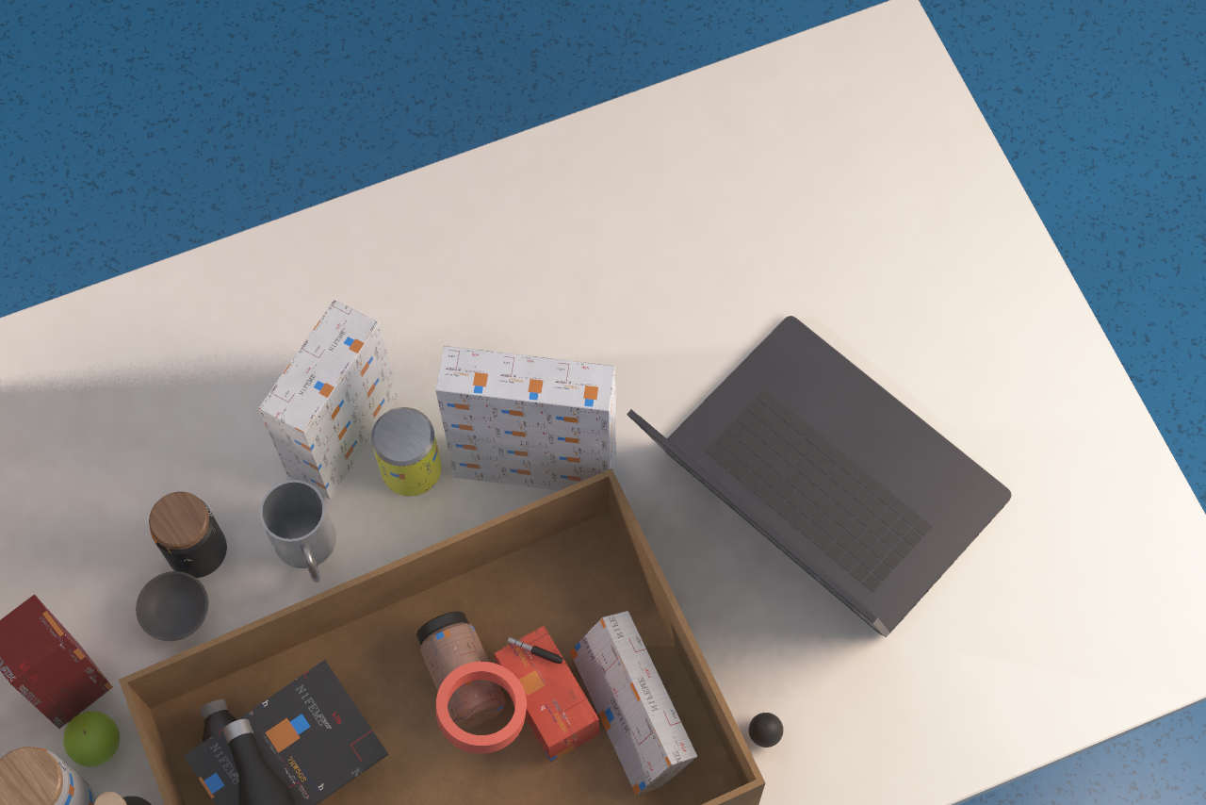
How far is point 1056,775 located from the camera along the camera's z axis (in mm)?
2896

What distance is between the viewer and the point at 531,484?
2419 mm

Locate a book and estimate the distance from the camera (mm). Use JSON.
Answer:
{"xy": [297, 742], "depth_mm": 2236}

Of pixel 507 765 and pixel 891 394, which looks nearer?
pixel 507 765

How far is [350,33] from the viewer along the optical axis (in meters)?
3.397

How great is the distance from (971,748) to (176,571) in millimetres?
948

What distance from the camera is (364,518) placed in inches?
95.10

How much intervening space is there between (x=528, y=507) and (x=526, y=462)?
79 millimetres

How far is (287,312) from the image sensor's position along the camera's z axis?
252.3cm

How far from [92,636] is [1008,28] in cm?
188.0

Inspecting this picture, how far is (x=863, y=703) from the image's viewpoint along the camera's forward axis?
232.2 centimetres

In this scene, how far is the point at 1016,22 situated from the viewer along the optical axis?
11.135 ft

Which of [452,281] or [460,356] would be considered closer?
[460,356]

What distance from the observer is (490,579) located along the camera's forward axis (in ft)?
7.813

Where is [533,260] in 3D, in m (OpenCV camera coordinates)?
(-0.088, -0.180, 2.549)

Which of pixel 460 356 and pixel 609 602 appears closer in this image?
pixel 460 356

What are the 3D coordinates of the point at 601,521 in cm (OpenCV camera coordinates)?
(-0.2, 14.3, 240.8)

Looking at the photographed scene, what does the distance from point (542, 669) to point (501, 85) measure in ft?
4.515
